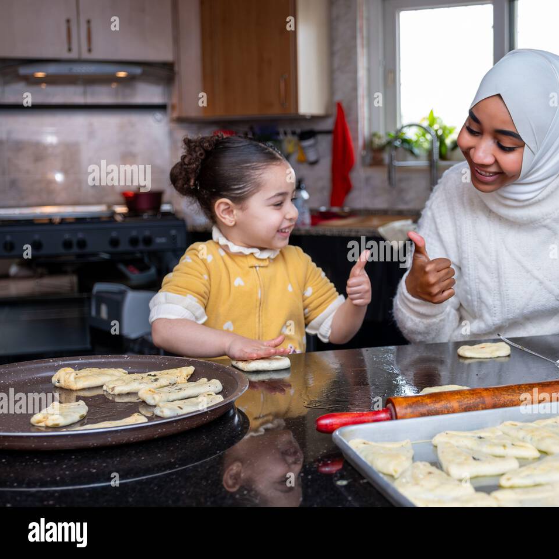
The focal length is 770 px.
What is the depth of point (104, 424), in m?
1.020
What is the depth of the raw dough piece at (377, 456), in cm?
93.8
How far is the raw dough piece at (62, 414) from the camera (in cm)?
105.9
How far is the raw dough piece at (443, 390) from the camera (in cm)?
123.8
